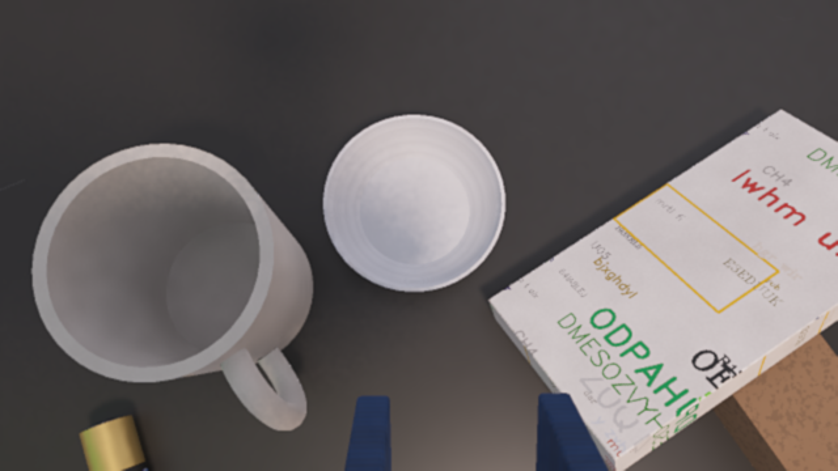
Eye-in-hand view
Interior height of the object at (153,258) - 88 mm
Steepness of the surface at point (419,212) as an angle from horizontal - 0 degrees
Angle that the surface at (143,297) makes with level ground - 88 degrees
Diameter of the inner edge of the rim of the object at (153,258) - 68 mm
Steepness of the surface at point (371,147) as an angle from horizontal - 54 degrees
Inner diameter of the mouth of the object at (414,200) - 78 mm
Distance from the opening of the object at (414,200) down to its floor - 18 mm
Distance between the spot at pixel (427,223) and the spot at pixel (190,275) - 112 mm
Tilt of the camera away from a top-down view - 11 degrees
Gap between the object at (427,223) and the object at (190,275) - 14 mm
